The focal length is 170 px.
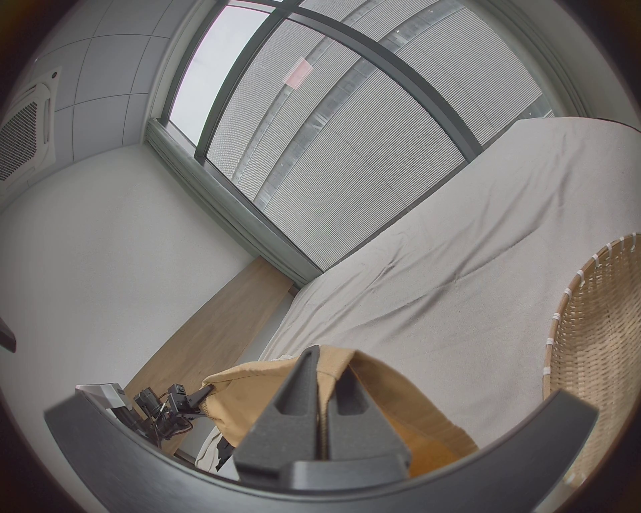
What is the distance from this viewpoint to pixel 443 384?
0.20 metres

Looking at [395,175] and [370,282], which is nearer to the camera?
[370,282]

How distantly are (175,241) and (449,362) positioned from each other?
5.319 ft

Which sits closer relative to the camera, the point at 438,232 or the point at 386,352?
the point at 386,352

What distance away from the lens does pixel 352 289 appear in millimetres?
741

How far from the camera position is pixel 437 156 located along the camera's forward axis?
0.81 metres

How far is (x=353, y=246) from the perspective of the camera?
1264mm

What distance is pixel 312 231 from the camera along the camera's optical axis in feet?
4.36

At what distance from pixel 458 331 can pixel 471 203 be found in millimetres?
461

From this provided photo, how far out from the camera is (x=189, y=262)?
109.1 centimetres

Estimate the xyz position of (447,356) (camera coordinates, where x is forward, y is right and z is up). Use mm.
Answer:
(231, 218, -170)

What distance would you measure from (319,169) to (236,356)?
1307 mm

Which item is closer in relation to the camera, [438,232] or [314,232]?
[438,232]

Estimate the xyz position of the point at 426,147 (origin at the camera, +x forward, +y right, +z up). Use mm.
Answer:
(808, 618, 637)

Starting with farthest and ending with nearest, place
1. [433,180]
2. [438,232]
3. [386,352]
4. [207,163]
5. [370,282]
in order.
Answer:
1. [207,163]
2. [433,180]
3. [370,282]
4. [438,232]
5. [386,352]

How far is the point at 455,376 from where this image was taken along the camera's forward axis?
192 mm

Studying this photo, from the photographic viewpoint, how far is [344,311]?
0.65 m

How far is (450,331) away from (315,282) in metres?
1.10

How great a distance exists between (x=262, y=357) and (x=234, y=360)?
17.9cm

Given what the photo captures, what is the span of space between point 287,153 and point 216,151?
776 mm

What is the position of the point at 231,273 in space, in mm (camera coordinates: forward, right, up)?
(1277, -709, -129)

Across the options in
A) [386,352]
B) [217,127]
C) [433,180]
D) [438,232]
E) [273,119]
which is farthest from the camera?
[217,127]

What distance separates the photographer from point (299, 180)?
3.847 ft
